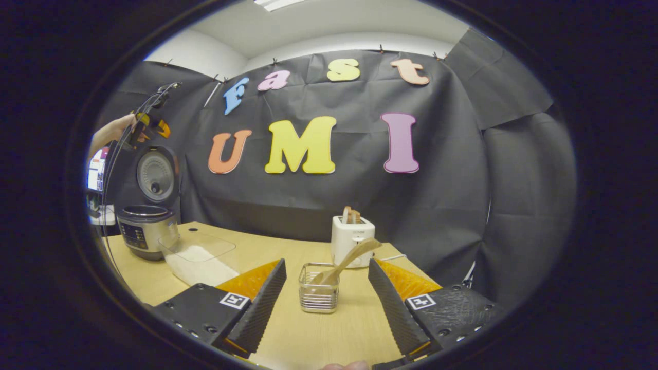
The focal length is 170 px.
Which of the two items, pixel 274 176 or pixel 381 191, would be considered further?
pixel 274 176

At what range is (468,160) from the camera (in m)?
0.550

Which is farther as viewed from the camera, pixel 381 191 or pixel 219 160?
pixel 219 160

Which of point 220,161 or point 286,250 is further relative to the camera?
point 220,161

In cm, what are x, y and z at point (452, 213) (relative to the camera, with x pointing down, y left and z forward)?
(6.5, -54.8, 59.0)

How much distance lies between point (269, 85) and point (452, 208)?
4.363 ft

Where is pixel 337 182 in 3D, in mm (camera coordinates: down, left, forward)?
(-83, -47, 712)

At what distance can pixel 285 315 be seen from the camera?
24.8 cm

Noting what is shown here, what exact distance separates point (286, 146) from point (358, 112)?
15.66 inches

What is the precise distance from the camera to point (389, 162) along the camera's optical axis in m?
0.657

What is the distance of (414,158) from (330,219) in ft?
1.575

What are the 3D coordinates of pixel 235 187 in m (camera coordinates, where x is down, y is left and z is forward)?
(-0.078, 0.495, 0.823)

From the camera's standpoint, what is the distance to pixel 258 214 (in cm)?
80.0

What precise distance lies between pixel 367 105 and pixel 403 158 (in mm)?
354

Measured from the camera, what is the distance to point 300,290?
0.282 metres

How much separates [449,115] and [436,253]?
2.470 ft

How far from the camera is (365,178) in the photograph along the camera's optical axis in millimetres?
687

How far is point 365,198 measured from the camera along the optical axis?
0.702m

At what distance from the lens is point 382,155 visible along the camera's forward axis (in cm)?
66.4

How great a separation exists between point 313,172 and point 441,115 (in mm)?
718

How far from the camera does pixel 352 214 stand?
59.3 centimetres
